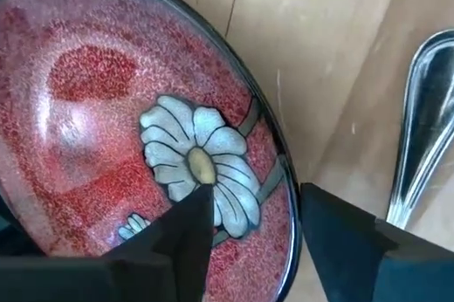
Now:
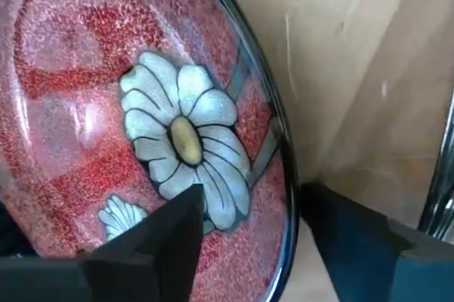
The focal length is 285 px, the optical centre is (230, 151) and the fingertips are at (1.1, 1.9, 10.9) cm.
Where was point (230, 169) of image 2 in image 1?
[242, 189]
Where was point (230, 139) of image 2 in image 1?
[241, 165]
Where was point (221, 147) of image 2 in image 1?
[233, 171]
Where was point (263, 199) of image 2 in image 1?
[271, 212]
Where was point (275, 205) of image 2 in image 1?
[282, 217]
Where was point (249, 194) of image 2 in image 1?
[259, 208]
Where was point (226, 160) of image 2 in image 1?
[238, 182]
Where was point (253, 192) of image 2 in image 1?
[263, 207]
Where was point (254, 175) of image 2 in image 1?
[263, 194]
